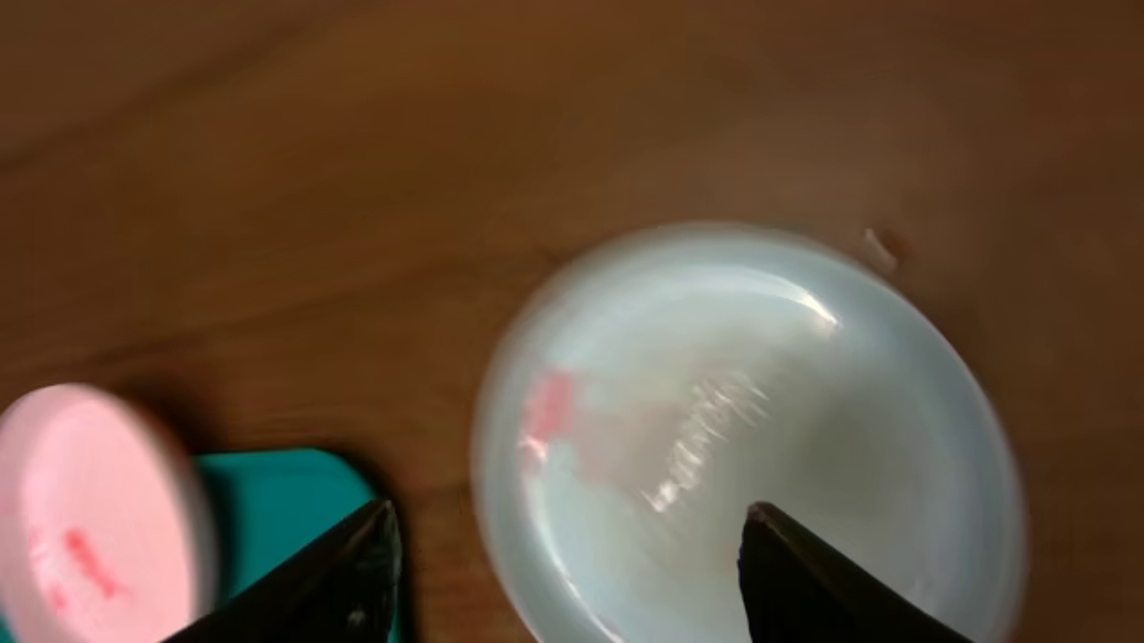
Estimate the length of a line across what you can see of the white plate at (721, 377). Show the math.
True size ≈ 20.1 cm
Opposite edges: (477, 435), (999, 432)
Size in pixels = √((999 − 477)² + (435 − 432)²) = 522 px
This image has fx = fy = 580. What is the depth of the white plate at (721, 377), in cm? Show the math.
Depth = focal length × true size ÷ size in pixels = 580 × 20.1 ÷ 522 = 22.3 cm
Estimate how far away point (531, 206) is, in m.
0.26
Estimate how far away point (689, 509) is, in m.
0.23
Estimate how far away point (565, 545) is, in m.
0.25
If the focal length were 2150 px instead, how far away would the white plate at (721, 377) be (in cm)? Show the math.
Depth = focal length × true size ÷ size in pixels = 2150 × 20.1 ÷ 522 = 82.8 cm
